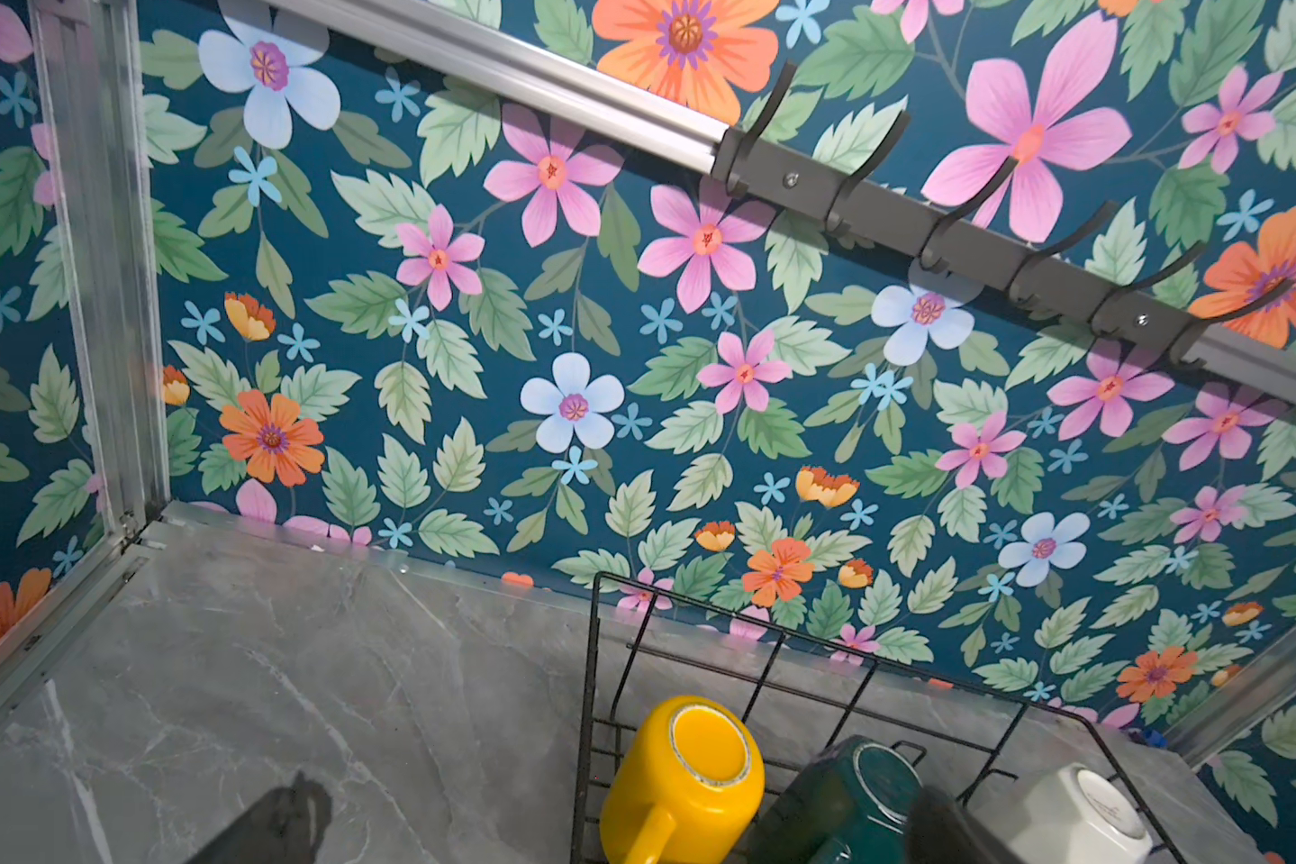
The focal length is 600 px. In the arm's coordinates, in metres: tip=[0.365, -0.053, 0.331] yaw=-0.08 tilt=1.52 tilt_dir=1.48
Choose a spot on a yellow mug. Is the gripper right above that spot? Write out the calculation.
Yellow mug: at (688, 784)
Where the gripper would land: below the image
Error right in the image ≈ 0.113 m
Error up in the image ≈ 0.158 m
Image right, in the arm's axes = (cos(yaw), sin(yaw)) = (cos(-0.08), sin(-0.08)) = (0.997, -0.080)
Image up, in the arm's axes = (-sin(yaw), cos(yaw)) = (0.080, 0.997)
Move = error right · image right + error up · image up = 0.113 · (0.997, -0.080) + 0.158 · (0.080, 0.997) = (0.125, 0.148) m
Target = tip + move = (0.365, -0.053) + (0.125, 0.148) = (0.490, 0.095) m
Length of the move = √(0.125² + 0.148²) = 0.194 m
Lined up (within 0.02 m)? 0.194 ≥ 0.02, so no
